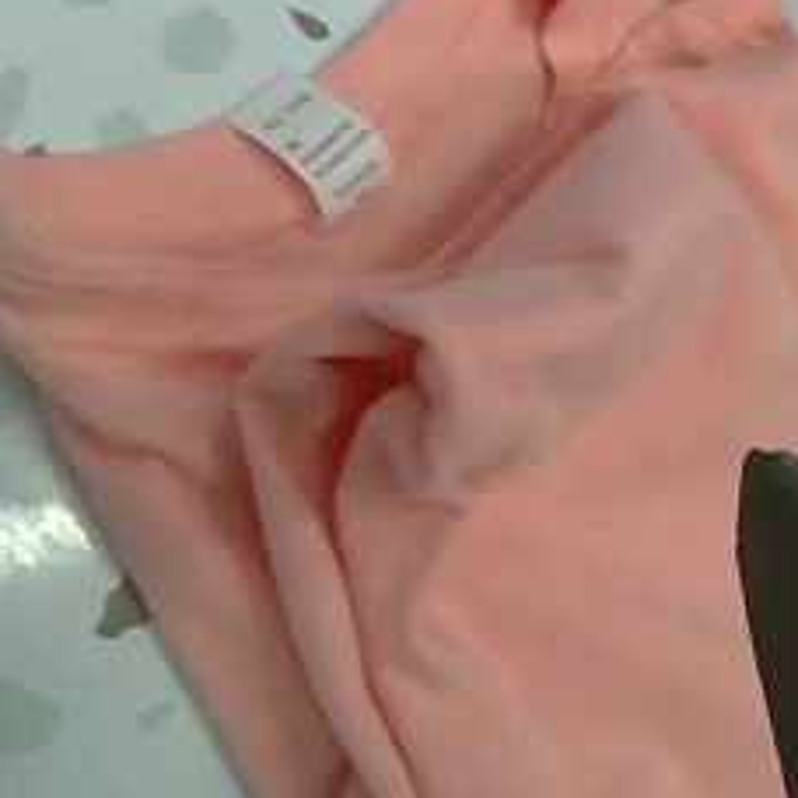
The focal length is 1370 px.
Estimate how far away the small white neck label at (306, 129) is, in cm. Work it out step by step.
True size ≈ 3.3 cm
Edge pixels: (266, 89), (370, 193)
Size in the image = √((370 − 266)² + (193 − 89)²) = 147 px
Depth = focal length × true size ÷ size in the image = 1370 × 3.3 ÷ 147 = 30.8 cm
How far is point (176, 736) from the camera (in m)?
0.256
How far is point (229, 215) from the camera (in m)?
0.286
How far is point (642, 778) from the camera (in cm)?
27.6
